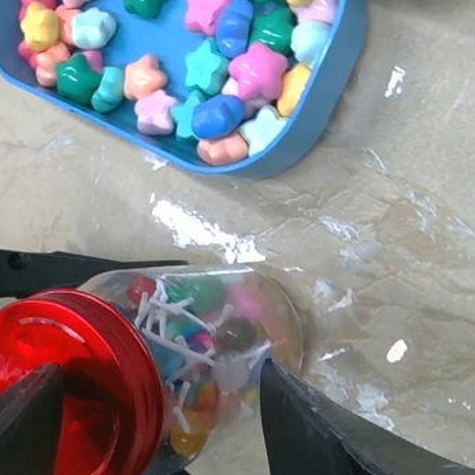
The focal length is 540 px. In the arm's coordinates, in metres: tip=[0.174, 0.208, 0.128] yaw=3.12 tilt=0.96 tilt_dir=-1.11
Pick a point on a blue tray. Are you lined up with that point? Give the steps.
Blue tray: at (162, 37)
Spot straight below the gripper: (160, 371)
Offset right in the image ≈ -0.069 m
Offset up in the image ≈ 0.144 m
Image right, in the arm's axes = (cos(yaw), sin(yaw)) = (cos(3.12), sin(3.12)) = (-1.000, 0.022)
Image up, in the arm's axes = (-sin(yaw), cos(yaw)) = (-0.022, -1.000)
Move = offset right × image right + offset up × image up = -0.069 × (-1.000, 0.022) + 0.144 × (-0.022, -1.000) = (0.066, -0.146) m
Goal = tip + move = (0.174, 0.208) + (0.066, -0.146) = (0.240, 0.062) m
Distance to move = √(0.066² + (-0.146)²) = 0.160 m
Lined up (within 0.02 m)? 0.160 ≥ 0.02, so no
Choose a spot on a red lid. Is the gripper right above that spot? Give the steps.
Red lid: at (70, 329)
Spot straight below the gripper: (160, 371)
Offset right in the image ≈ -0.019 m
Offset up in the image ≈ 0.012 m
Image right, in the arm's axes = (cos(yaw), sin(yaw)) = (cos(3.12), sin(3.12)) = (-1.000, 0.022)
Image up, in the arm's axes = (-sin(yaw), cos(yaw)) = (-0.022, -1.000)
Move = offset right × image right + offset up × image up = -0.019 × (-1.000, 0.022) + 0.012 × (-0.022, -1.000) = (0.019, -0.012) m
Goal = tip + move = (0.174, 0.208) + (0.019, -0.012) = (0.193, 0.196) m
Distance to move = √(0.019² + (-0.012)²) = 0.022 m
Lined up (within 0.02 m)? 0.022 ≥ 0.02, so no
